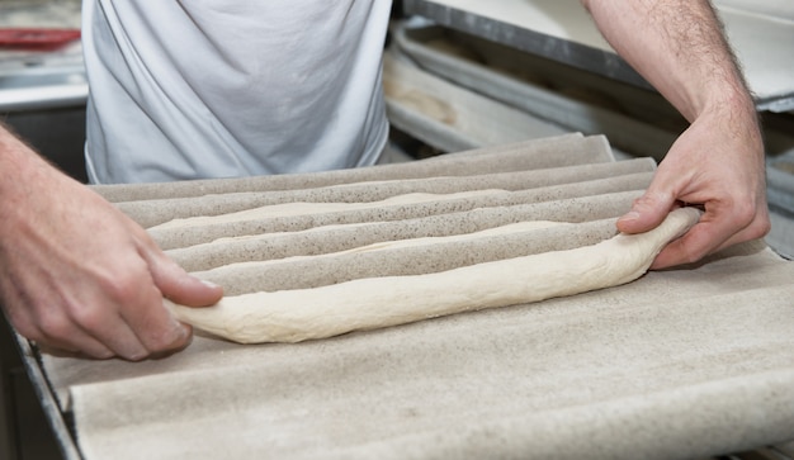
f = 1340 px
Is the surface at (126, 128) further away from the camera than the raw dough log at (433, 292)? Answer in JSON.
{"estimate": true}

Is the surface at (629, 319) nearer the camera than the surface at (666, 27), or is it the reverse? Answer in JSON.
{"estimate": "surface at (629, 319)"}

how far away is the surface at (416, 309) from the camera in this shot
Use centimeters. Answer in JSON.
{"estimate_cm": 108.2}

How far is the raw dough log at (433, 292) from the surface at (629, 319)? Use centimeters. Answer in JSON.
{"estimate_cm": 15.9}

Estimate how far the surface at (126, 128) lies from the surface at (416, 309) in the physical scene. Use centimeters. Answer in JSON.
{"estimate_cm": 53.4}

